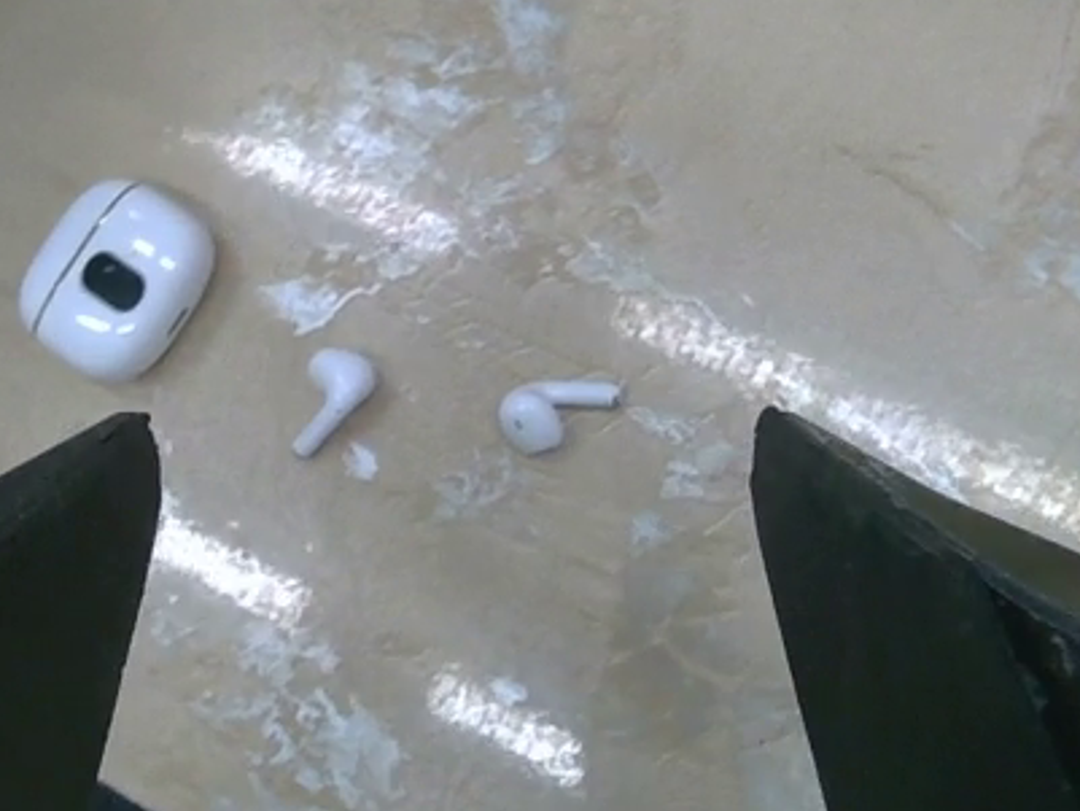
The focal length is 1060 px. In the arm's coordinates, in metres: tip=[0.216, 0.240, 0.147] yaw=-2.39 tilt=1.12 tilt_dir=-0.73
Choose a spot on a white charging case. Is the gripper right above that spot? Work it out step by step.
White charging case: pixel (122, 276)
Spot straight below the gripper: (553, 495)
Offset right in the picture ≈ -0.111 m
Offset up in the picture ≈ 0.057 m
Picture right, in the arm's axes = (cos(yaw), sin(yaw)) = (cos(-2.39), sin(-2.39)) = (-0.731, -0.683)
Picture up, in the arm's axes = (-sin(yaw), cos(yaw)) = (0.683, -0.731)
Move = offset right × picture right + offset up × picture up = -0.111 × (-0.731, -0.683) + 0.057 × (0.683, -0.731) = (0.120, 0.034) m
New position = tip + move = (0.216, 0.240) + (0.120, 0.034) = (0.336, 0.274) m
Distance to move = √(0.120² + 0.034²) = 0.125 m
Lined up (within 0.02 m)? 0.125 ≥ 0.02, so no
